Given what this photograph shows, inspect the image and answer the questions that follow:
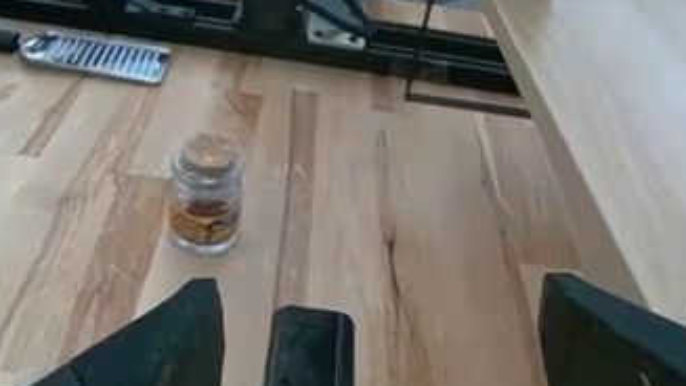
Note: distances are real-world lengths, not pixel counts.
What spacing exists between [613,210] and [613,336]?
0.159m

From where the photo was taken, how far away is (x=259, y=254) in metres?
0.400

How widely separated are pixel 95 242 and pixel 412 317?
0.602 ft

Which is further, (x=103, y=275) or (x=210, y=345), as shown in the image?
(x=103, y=275)

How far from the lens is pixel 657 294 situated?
201 millimetres

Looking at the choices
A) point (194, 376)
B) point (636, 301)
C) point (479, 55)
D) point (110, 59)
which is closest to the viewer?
point (194, 376)

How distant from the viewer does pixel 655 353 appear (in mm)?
77

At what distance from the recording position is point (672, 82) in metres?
0.331

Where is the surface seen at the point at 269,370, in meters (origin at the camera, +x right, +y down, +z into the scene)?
(-0.026, 0.062, 0.239)

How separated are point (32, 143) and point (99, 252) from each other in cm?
11.7

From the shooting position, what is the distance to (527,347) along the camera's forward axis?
0.380m

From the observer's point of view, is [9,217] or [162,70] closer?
[9,217]

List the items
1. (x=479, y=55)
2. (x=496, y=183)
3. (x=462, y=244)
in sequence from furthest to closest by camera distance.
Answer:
(x=479, y=55)
(x=496, y=183)
(x=462, y=244)

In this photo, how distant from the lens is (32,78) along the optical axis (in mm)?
508

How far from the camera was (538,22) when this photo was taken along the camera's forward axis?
1.201ft

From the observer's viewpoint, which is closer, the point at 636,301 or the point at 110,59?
the point at 636,301

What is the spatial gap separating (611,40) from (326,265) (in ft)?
0.653

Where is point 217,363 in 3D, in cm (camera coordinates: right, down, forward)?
(-1.8, 2.4, 9.6)

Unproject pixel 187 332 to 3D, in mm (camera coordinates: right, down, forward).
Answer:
(-19, 17, 82)

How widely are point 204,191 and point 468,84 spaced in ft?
1.075

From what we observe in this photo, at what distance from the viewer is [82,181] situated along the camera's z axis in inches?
16.72

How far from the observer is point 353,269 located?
40.5cm

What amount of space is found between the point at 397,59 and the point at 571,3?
0.735ft
